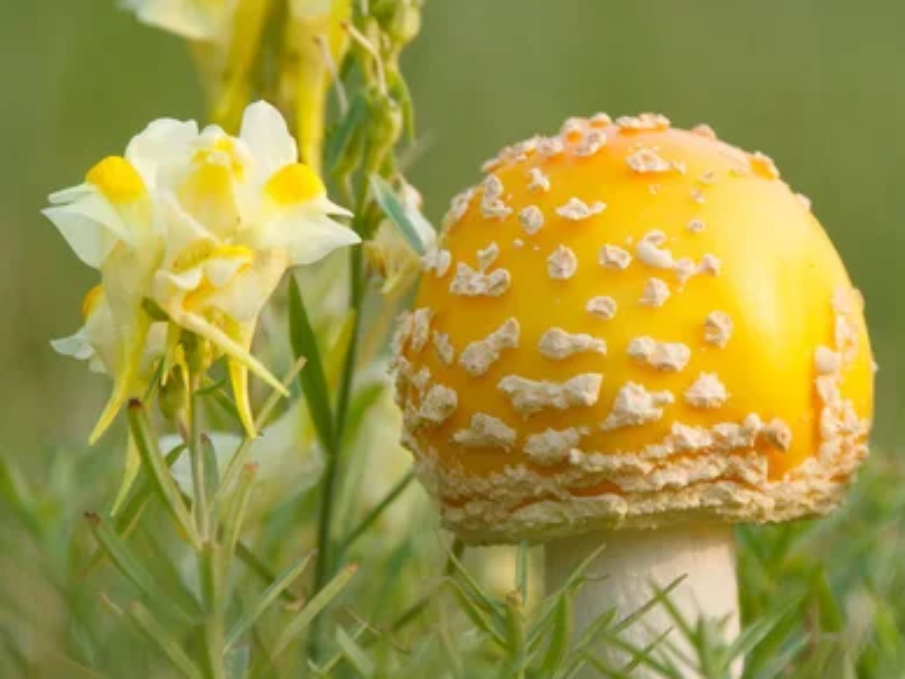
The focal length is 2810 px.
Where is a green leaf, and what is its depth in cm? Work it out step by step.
Location: (311, 367)
Endpoints: (292, 278), (327, 449)
Size in the image = √((327 - 292)² + (449 - 278)²) = 175 px
Physical size ≈ 2.0 cm
Depth = focal length · physical size / size in the image = 2810 · 2.0 / 175 = 32.1 cm
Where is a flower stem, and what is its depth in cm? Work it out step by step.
Location: (339, 446)
Endpoints: (311, 656), (362, 250)
Size in the image = √((362 - 311)² + (656 - 250)²) = 409 px
Physical size ≈ 4.8 cm
Depth = focal length · physical size / size in the image = 2810 · 4.8 / 409 = 33.0 cm
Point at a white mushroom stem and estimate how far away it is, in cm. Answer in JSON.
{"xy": [691, 600], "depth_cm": 31.7}
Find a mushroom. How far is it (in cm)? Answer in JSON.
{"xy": [633, 367], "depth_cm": 30.1}
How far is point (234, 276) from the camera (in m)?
0.289
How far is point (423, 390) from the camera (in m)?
0.310
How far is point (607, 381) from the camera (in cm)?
30.1
